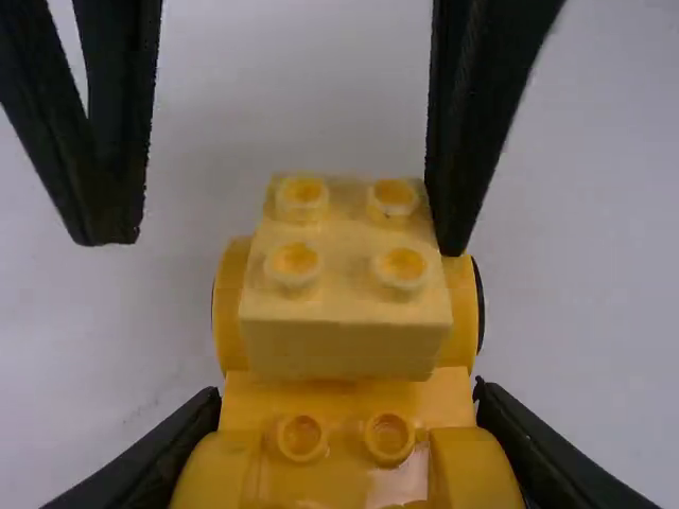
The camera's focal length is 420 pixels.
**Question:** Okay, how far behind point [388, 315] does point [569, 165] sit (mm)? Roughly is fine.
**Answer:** Approx. 87 millimeters

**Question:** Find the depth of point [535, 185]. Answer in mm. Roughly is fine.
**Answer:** Approx. 146 millimeters

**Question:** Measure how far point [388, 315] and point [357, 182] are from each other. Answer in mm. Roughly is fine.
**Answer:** Approx. 28 millimeters

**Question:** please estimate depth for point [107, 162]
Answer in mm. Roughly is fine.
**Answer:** Approx. 74 millimeters

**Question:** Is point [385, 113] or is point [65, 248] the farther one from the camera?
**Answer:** Point [385, 113]

